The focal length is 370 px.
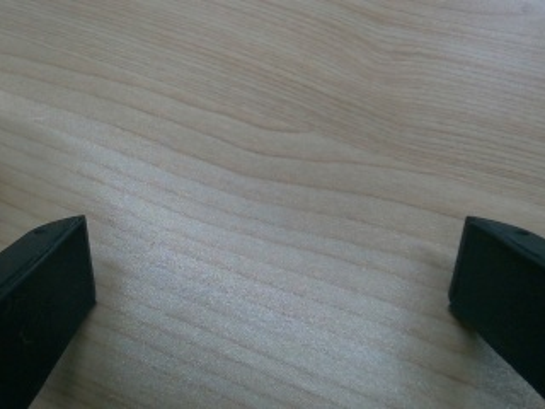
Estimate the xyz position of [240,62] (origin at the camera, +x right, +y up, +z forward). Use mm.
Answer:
(-12, 52, 134)

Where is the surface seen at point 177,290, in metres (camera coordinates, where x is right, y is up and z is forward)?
(-0.026, -0.024, 0.101)

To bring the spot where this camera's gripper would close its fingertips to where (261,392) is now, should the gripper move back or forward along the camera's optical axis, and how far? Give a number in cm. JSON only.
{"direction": "back", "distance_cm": 2.1}

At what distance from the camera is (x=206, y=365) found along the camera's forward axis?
9.3 cm

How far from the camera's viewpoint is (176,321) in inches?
3.83

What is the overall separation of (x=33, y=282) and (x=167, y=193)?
56 mm

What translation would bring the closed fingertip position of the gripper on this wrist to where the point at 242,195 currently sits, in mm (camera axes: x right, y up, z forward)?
(-8, 9, 2)

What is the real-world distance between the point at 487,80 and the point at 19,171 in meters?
0.163

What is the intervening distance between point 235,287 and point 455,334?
59 mm

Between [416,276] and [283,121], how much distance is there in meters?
0.063

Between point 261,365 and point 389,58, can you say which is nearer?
point 261,365

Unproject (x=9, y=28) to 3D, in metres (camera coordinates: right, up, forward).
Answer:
(-0.103, 0.069, 0.135)

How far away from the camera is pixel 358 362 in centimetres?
9.7

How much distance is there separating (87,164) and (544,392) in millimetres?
125

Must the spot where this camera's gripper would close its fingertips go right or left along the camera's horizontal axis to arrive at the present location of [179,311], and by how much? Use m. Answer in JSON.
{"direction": "left", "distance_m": 0.023}

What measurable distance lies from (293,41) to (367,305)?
0.098m

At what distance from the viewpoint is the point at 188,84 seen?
0.129m

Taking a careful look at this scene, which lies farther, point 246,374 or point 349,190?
point 349,190

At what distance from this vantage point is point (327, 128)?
0.414ft

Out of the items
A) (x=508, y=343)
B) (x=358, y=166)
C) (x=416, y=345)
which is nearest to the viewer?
(x=508, y=343)

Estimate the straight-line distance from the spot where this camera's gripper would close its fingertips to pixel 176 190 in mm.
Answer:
30

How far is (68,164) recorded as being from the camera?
0.115m

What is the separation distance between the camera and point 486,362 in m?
0.100

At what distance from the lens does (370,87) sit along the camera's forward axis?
133 mm

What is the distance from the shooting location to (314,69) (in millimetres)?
135

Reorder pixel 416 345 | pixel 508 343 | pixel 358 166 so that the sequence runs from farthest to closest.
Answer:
pixel 358 166
pixel 416 345
pixel 508 343
